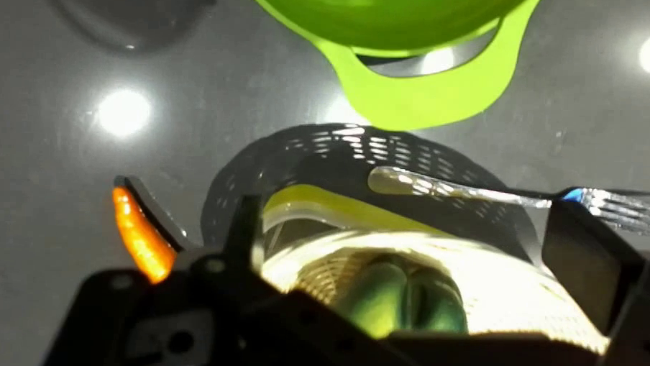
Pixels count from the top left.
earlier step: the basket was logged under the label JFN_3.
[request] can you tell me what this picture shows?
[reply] a robot gripper's view over a woven basket with green vegetable-like items in it, with a fork, a bright green container with a handle and an orange pepper-like item around it.
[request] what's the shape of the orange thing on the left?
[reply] long, thin and slightly curved
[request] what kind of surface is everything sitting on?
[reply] it's a smooth, shiny grey surface with bright light reflections on it.
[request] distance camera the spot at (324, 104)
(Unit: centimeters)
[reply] Estimated at 35.2 cm.
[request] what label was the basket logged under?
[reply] JFN_3
